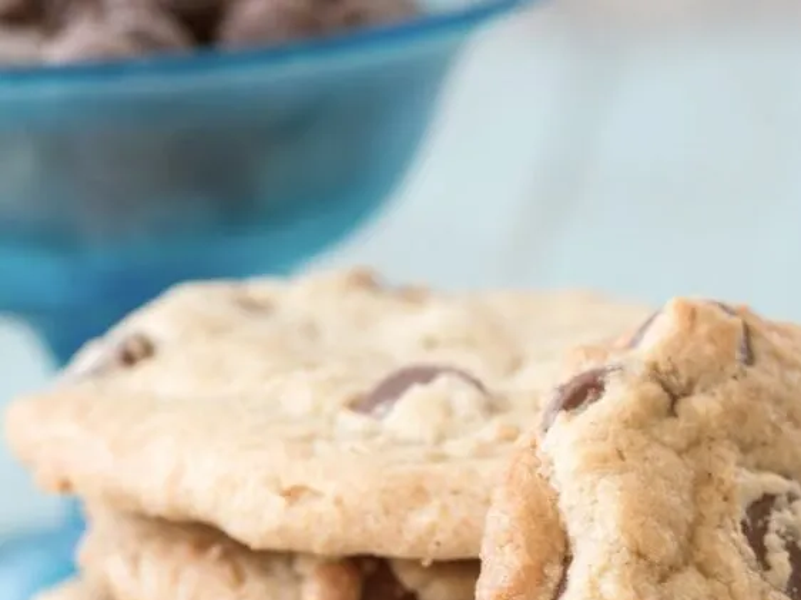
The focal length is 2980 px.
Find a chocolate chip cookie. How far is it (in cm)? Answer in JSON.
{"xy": [311, 409], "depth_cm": 33.0}
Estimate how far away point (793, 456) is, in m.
0.30
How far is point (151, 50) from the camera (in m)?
0.40
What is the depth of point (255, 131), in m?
0.41
